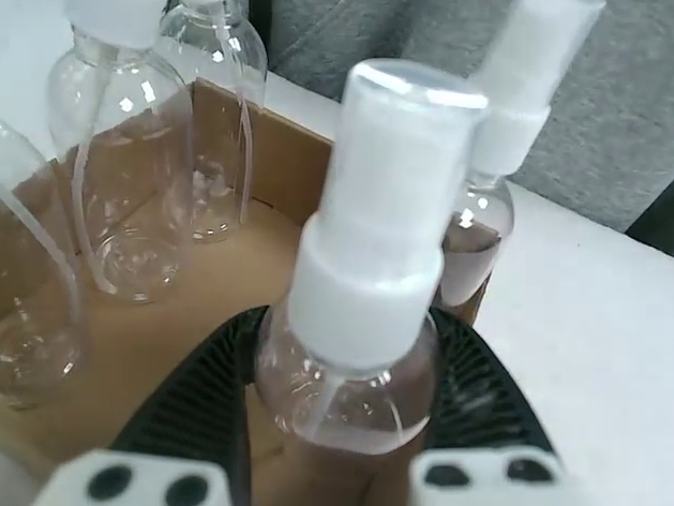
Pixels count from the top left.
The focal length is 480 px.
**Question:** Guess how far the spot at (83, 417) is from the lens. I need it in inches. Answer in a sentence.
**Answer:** The spot at (83, 417) is at a depth of 6 inches.

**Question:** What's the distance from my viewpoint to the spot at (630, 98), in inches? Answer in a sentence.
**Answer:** The spot at (630, 98) is at a depth of 10 inches.

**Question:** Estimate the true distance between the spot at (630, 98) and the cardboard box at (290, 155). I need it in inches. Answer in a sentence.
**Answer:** The estimated distance from the cardboard box at (290, 155) to the spot at (630, 98) is 7 inches.

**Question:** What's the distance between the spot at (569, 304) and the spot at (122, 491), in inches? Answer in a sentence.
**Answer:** The straight-line distance between the spot at (569, 304) and the spot at (122, 491) is 9 inches.

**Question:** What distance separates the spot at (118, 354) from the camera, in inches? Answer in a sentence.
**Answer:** The range from the camera to the spot at (118, 354) is 7 inches.

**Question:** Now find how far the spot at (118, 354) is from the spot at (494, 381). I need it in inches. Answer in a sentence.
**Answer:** The Euclidean distance from the spot at (494, 381) to the spot at (118, 354) measures 5 inches.

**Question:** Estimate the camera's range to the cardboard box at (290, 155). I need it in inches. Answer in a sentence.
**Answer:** The distance from the camera to the cardboard box at (290, 155) is 8 inches.

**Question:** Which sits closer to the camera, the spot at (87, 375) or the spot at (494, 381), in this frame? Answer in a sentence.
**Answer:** In this photo, of the spot at (87, 375) and the spot at (494, 381), the one closer to the camera is the spot at (494, 381).

